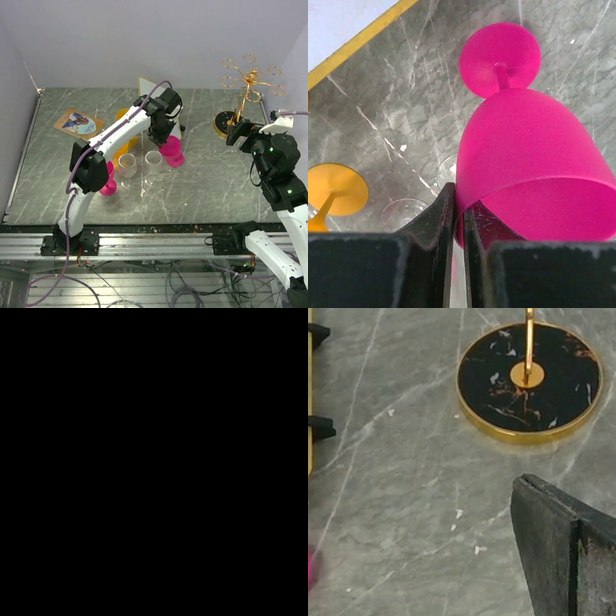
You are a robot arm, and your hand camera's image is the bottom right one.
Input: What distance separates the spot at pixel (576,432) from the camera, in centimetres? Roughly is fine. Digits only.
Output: 52
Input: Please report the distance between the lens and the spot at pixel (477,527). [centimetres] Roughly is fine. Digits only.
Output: 48
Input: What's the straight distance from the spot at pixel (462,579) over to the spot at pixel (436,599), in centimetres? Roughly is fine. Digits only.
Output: 3
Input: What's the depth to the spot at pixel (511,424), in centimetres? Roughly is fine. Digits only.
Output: 51
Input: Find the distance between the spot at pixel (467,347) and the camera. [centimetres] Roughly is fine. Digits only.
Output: 59
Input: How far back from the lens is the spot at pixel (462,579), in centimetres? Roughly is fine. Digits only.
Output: 46
